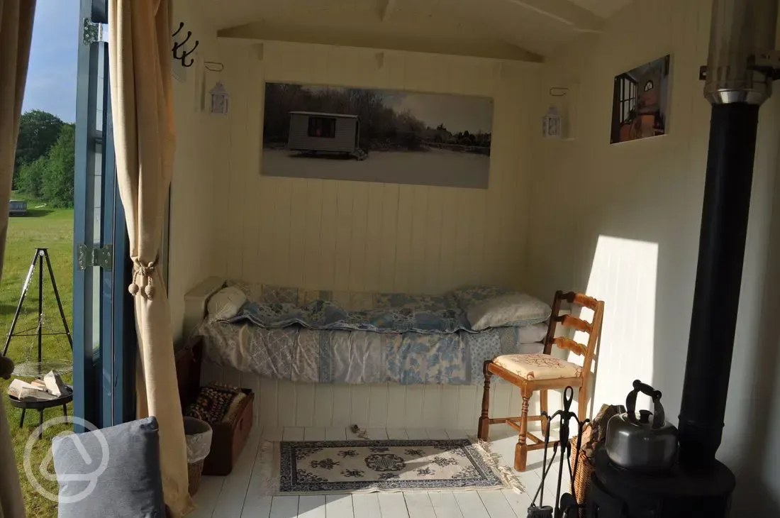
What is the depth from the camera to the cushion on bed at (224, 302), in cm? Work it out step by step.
Opposite edges: (207, 302), (245, 302)
Physical span parallel to the image plane ~ 22.4 cm
Span in the image = 245 - 207 = 38 px
Focal length ~ 650 px
Depth = focal length * physical span / span in the image = 650 * 22.4 / 38 = 383.2 cm
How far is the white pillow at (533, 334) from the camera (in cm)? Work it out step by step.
Opposite edges: (518, 335), (547, 331)
Physical span parallel to the image plane ~ 18.0 cm
Span in the image = sqrt((547 - 518)**2 + (335 - 331)**2) = 29 px
Depth = focal length * physical span / span in the image = 650 * 18.0 / 29 = 403.4 cm
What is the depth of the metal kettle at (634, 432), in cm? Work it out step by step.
Opposite edges: (640, 380), (640, 471)
Physical span parallel to the image plane ~ 31.0 cm
Span in the image = 471 - 380 = 91 px
Depth = focal length * physical span / span in the image = 650 * 31.0 / 91 = 221.4 cm
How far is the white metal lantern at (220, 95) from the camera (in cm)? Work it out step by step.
Opposite edges: (219, 81), (220, 114)
Physical span parallel to the image plane ~ 20.1 cm
Span in the image = sqrt((220 - 219)**2 + (114 - 81)**2) = 33 px
Depth = focal length * physical span / span in the image = 650 * 20.1 / 33 = 395.9 cm
